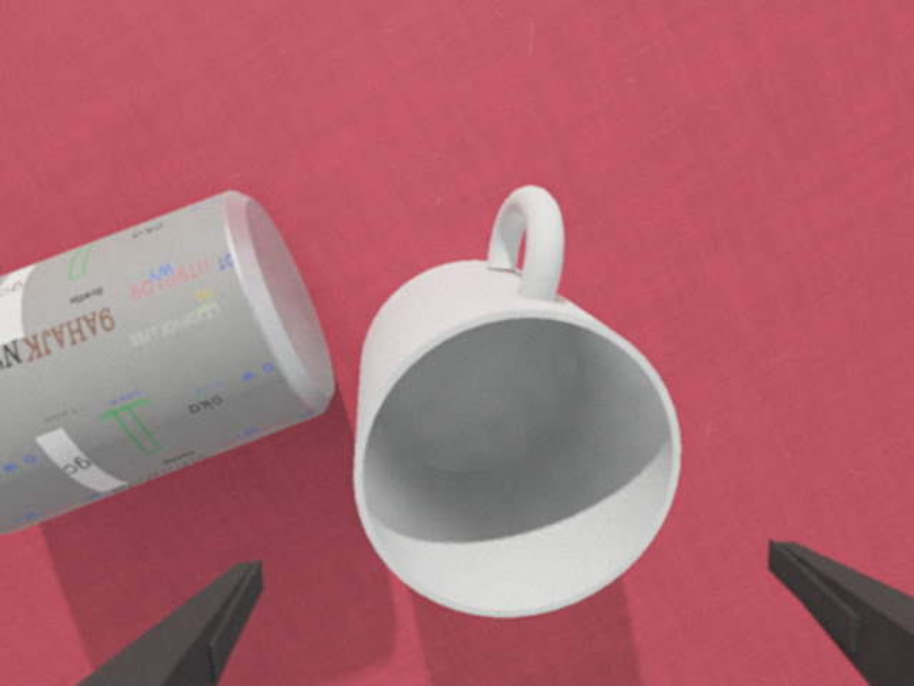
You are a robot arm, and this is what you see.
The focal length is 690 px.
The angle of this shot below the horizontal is 74 deg.
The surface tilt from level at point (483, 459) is 0 deg.
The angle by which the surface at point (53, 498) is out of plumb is 47 deg.
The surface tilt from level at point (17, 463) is 16 deg.
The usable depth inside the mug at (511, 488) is 3.5 inches.
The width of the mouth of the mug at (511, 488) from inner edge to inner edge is 3.3 inches.
